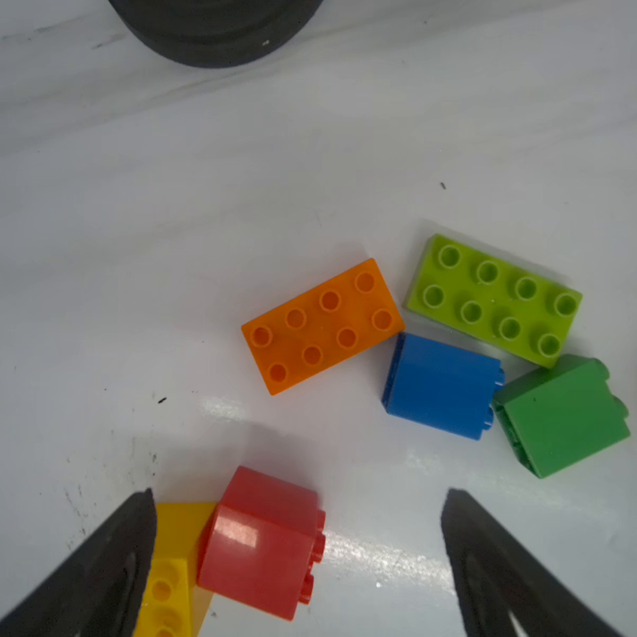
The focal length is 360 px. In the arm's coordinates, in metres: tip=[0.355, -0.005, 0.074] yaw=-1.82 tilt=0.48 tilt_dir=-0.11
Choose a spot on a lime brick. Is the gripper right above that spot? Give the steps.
Lime brick: pixel (492, 300)
Spot straight below the gripper: (311, 431)
Error right in the picture ≈ 0.074 m
Error up in the picture ≈ 0.054 m
Picture right, in the arm's axes = (cos(yaw), sin(yaw)) = (cos(-1.82), sin(-1.82)) = (-0.247, -0.969)
Picture up, in the arm's axes = (-sin(yaw), cos(yaw)) = (0.969, -0.247)
Move = error right × picture right + error up × picture up = 0.074 × (-0.247, -0.969) + 0.054 × (0.969, -0.247) = (0.034, -0.085) m
Goal = tip + move = (0.355, -0.005) + (0.034, -0.085) = (0.389, -0.090) m
Distance to move = √(0.034² + (-0.085)²) = 0.092 m
Lined up (within 0.02 m)? 0.092 ≥ 0.02, so no
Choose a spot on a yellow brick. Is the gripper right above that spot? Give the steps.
Yellow brick: pixel (173, 563)
Spot straight below the gripper: (311, 431)
Error right in the picture ≈ -0.048 m
Error up in the picture ≈ -0.035 m
Picture right, in the arm's axes = (cos(yaw), sin(yaw)) = (cos(-1.82), sin(-1.82)) = (-0.247, -0.969)
Picture up, in the arm's axes = (-sin(yaw), cos(yaw)) = (0.969, -0.247)
Move = error right × picture right + error up × picture up = -0.048 × (-0.247, -0.969) + (-0.035) × (0.969, -0.247) = (-0.022, 0.055) m
Goal = tip + move = (0.355, -0.005) + (-0.022, 0.055) = (0.333, 0.050) m
Distance to move = √((-0.022)² + 0.055²) = 0.059 m
Lined up (within 0.02 m)? 0.059 ≥ 0.02, so no
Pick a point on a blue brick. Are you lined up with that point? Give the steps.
Blue brick: pixel (441, 386)
Spot straight below the gripper: (311, 431)
Error right in the picture ≈ 0.052 m
Error up in the picture ≈ 0.023 m
Picture right, in the arm's axes = (cos(yaw), sin(yaw)) = (cos(-1.82), sin(-1.82)) = (-0.247, -0.969)
Picture up, in the arm's axes = (-sin(yaw), cos(yaw)) = (0.969, -0.247)
Move = error right × picture right + error up × picture up = 0.052 × (-0.247, -0.969) + 0.023 × (0.969, -0.247) = (0.009, -0.056) m
Goal = tip + move = (0.355, -0.005) + (0.009, -0.056) = (0.364, -0.061) m
Distance to move = √(0.009² + (-0.056)²) = 0.057 m
Lined up (within 0.02 m)? 0.057 ≥ 0.02, so no
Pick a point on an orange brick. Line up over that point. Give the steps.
Orange brick: pixel (323, 325)
Spot straight below the gripper: (311, 431)
Error right in the picture ≈ 0.005 m
Error up in the picture ≈ 0.045 m
Picture right, in the arm's axes = (cos(yaw), sin(yaw)) = (cos(-1.82), sin(-1.82)) = (-0.247, -0.969)
Picture up, in the arm's axes = (-sin(yaw), cos(yaw)) = (0.969, -0.247)
Move = error right × picture right + error up × picture up = 0.005 × (-0.247, -0.969) + 0.045 × (0.969, -0.247) = (0.042, -0.016) m
Goal = tip + move = (0.355, -0.005) + (0.042, -0.016) = (0.397, -0.021) m
Distance to move = √(0.042² + (-0.016)²) = 0.045 m
Lined up before the move (within 0.02 m)? 0.045 ≥ 0.02, so no
